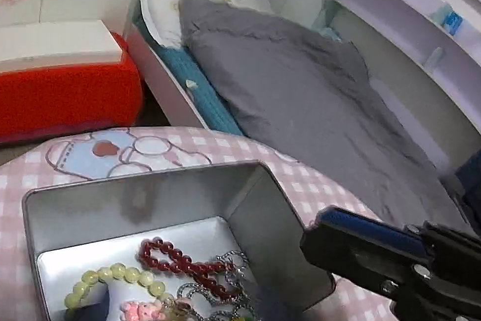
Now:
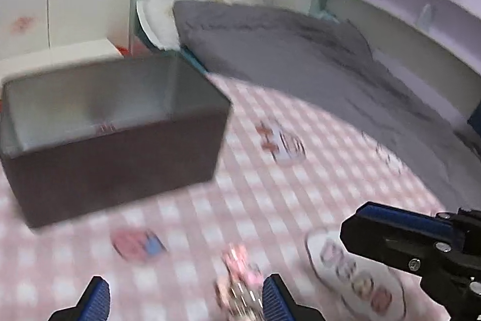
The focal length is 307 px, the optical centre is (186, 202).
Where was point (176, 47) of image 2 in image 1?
[177, 46]
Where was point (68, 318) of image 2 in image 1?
on the gripper
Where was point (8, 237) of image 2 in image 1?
out of view
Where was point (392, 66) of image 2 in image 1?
[387, 97]
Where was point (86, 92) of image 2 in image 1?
[137, 201]
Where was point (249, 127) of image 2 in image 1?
hidden
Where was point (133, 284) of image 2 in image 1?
out of view
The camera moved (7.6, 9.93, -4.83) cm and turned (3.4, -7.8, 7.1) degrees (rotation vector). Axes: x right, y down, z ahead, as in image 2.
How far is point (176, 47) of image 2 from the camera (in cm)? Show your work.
Same point in image 1: (177, 46)
Lens distortion: too large to triangulate
Depth by eye ≈ 106.2 cm
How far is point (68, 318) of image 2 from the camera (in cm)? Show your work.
Same point in image 1: it moves with the camera, so can't triangulate
Depth by eye ≈ 8.8 cm
